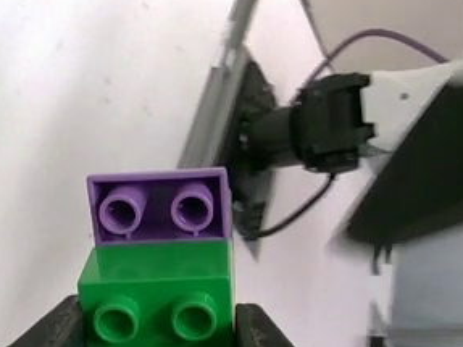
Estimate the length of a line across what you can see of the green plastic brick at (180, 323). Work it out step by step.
Physical size: about 3.0 cm
Edges: (87, 327), (231, 322)
Size in the image = sqrt((231 - 87)^2 + (327 - 322)^2) = 144 px
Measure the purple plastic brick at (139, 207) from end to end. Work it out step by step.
Physical size: about 3.1 cm
Edges: (91, 210), (229, 203)
Size in the image = sqrt((229 - 91)^2 + (210 - 203)^2) = 138 px
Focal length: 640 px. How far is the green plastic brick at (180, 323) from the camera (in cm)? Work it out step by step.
Depth = focal length * physical size / size in the image = 640 * 3.0 / 144 = 13.3 cm
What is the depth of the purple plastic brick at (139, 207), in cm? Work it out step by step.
Depth = focal length * physical size / size in the image = 640 * 3.1 / 138 = 14.4 cm
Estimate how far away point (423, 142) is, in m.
0.18
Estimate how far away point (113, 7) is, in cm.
50.6
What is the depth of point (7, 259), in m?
0.39
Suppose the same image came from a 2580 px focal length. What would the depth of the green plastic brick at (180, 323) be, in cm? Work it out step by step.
Depth = focal length * physical size / size in the image = 2580 * 3.0 / 144 = 53.8 cm
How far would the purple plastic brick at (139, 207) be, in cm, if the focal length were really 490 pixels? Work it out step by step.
Depth = focal length * physical size / size in the image = 490 * 3.1 / 138 = 11.0 cm
